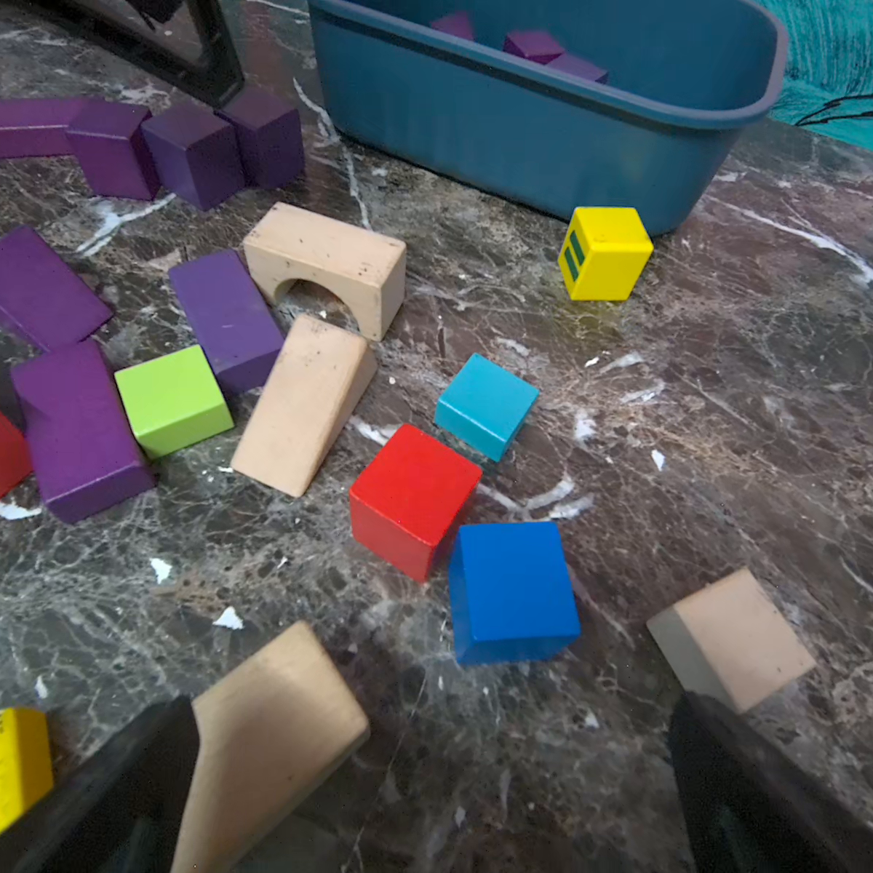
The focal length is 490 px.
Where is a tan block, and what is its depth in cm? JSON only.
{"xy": [730, 642], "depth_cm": 13.9}
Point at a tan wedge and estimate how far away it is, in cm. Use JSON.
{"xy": [262, 726], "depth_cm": 11.1}
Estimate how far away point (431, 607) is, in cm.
15.7
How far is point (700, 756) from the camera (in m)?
0.084
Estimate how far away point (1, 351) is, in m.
0.195
